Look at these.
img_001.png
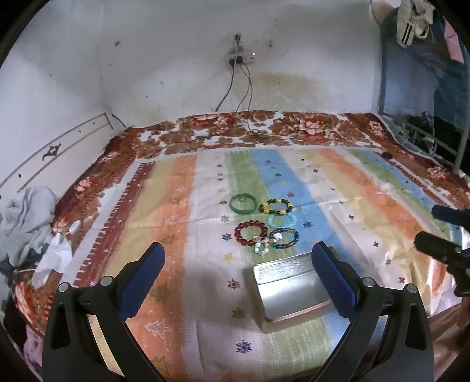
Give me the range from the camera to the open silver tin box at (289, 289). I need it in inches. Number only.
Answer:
10.8
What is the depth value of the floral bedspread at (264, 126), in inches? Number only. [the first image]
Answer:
39.9
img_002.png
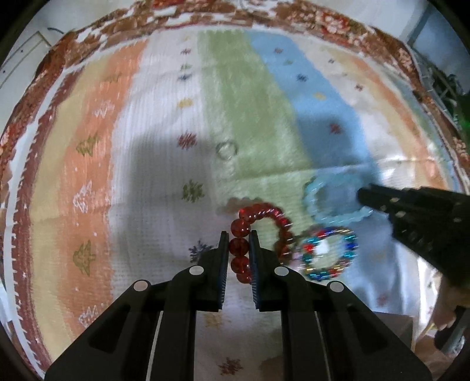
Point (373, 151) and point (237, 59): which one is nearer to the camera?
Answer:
point (373, 151)
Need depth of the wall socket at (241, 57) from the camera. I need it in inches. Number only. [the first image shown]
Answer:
33.5
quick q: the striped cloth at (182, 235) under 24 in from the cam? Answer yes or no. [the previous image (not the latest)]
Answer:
yes
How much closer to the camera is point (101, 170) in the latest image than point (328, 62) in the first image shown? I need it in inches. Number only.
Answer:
29.4
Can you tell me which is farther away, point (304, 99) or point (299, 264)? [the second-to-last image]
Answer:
point (304, 99)
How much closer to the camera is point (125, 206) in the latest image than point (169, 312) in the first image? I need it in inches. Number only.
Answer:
3.2
